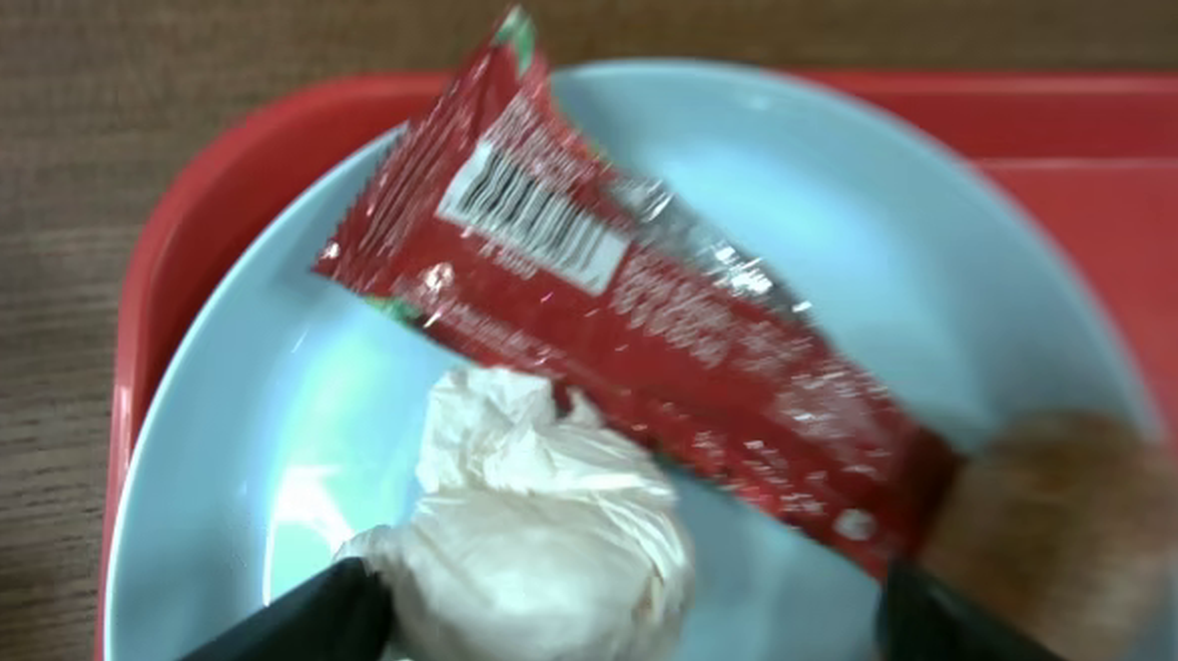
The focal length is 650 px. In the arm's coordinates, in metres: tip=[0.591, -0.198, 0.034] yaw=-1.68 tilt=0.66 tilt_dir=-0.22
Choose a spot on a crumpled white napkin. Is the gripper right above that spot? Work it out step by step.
Crumpled white napkin: at (531, 551)
Going straight down, the gripper lands at: (625, 592)
Error right in the image ≈ -0.014 m
Error up in the image ≈ 0.007 m
Image right, in the arm's axes = (cos(yaw), sin(yaw)) = (cos(-1.68), sin(-1.68)) = (-0.109, -0.994)
Image up, in the arm's axes = (-sin(yaw), cos(yaw)) = (0.994, -0.109)
Move = error right × image right + error up × image up = -0.014 × (-0.109, -0.994) + 0.007 × (0.994, -0.109) = (0.008, 0.013) m
Goal = tip + move = (0.591, -0.198) + (0.008, 0.013) = (0.599, -0.185) m
Length of the move = √(0.008² + 0.013²) = 0.015 m
Lined up (within 0.02 m)? 0.015 < 0.02, so yes
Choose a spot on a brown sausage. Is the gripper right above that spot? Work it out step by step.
Brown sausage: at (1064, 531)
Going straight down, the gripper lands at: (625, 592)
Error right in the image ≈ 0.070 m
Error up in the image ≈ 0.009 m
Image right, in the arm's axes = (cos(yaw), sin(yaw)) = (cos(-1.68), sin(-1.68)) = (-0.109, -0.994)
Image up, in the arm's axes = (-sin(yaw), cos(yaw)) = (0.994, -0.109)
Move = error right × image right + error up × image up = 0.070 × (-0.109, -0.994) + 0.009 × (0.994, -0.109) = (0.001, -0.071) m
Goal = tip + move = (0.591, -0.198) + (0.001, -0.071) = (0.592, -0.269) m
Length of the move = √(0.001² + (-0.071)²) = 0.071 m
Lined up (within 0.02 m)? 0.071 ≥ 0.02, so no
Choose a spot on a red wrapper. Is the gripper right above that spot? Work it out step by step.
Red wrapper: at (632, 319)
Going straight down, the gripper lands at: (625, 592)
Error right in the image ≈ 0.001 m
Error up in the image ≈ 0.044 m
Image right, in the arm's axes = (cos(yaw), sin(yaw)) = (cos(-1.68), sin(-1.68)) = (-0.109, -0.994)
Image up, in the arm's axes = (-sin(yaw), cos(yaw)) = (0.994, -0.109)
Move = error right × image right + error up × image up = 0.001 × (-0.109, -0.994) + 0.044 × (0.994, -0.109) = (0.044, -0.006) m
Goal = tip + move = (0.591, -0.198) + (0.044, -0.006) = (0.635, -0.204) m
Length of the move = √(0.044² + (-0.006)²) = 0.044 m
Lined up (within 0.02 m)? 0.044 ≥ 0.02, so no
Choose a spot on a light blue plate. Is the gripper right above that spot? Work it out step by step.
Light blue plate: at (253, 401)
Going straight down, the gripper lands at: (625, 592)
Error right in the image ≈ -0.068 m
Error up in the image ≈ 0.031 m
Image right, in the arm's axes = (cos(yaw), sin(yaw)) = (cos(-1.68), sin(-1.68)) = (-0.109, -0.994)
Image up, in the arm's axes = (-sin(yaw), cos(yaw)) = (0.994, -0.109)
Move = error right × image right + error up × image up = -0.068 × (-0.109, -0.994) + 0.031 × (0.994, -0.109) = (0.038, 0.064) m
Goal = tip + move = (0.591, -0.198) + (0.038, 0.064) = (0.629, -0.134) m
Length of the move = √(0.038² + 0.064²) = 0.074 m
Lined up (within 0.02 m)? 0.074 ≥ 0.02, so no
